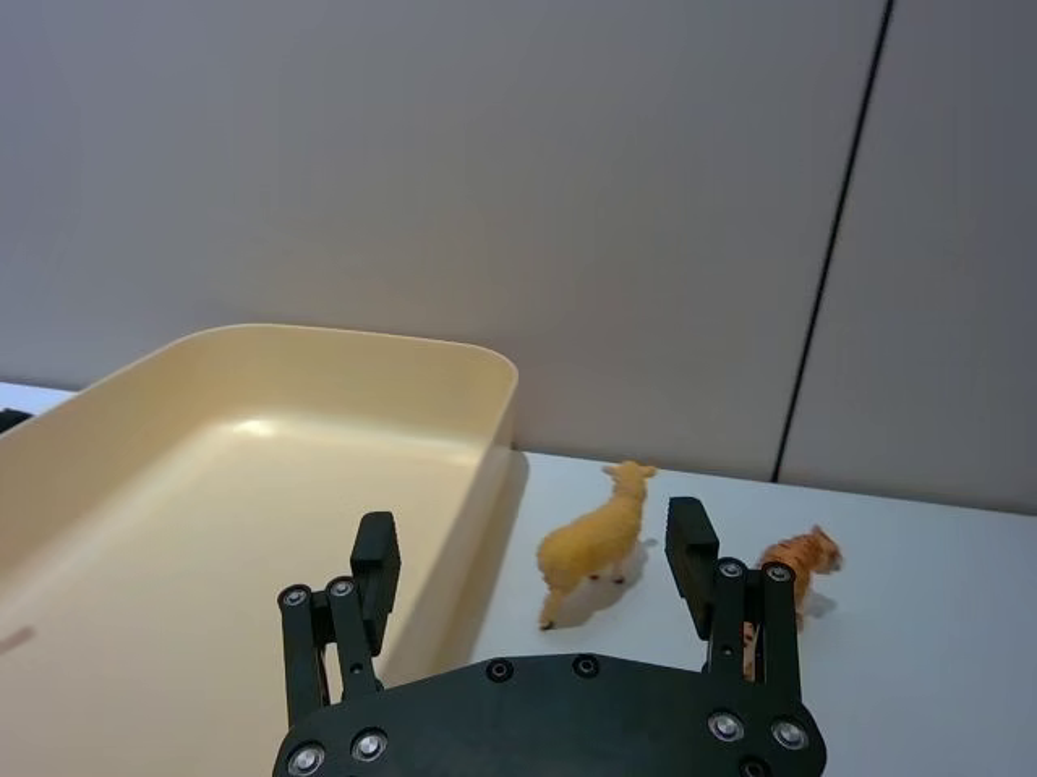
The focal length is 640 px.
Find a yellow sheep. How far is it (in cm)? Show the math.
Location: (592, 543)
Edge pixels: (541, 609), (647, 486)
Span in pixels = sqrt((647 - 541)**2 + (609 - 486)**2) = 162 px
True span ~ 8.7 cm
Depth = focal length * true span / span in pixels = 640 * 8.7 / 162 = 34.4 cm
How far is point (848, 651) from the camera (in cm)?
33.4
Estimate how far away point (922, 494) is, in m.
0.44
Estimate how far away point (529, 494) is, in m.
0.43
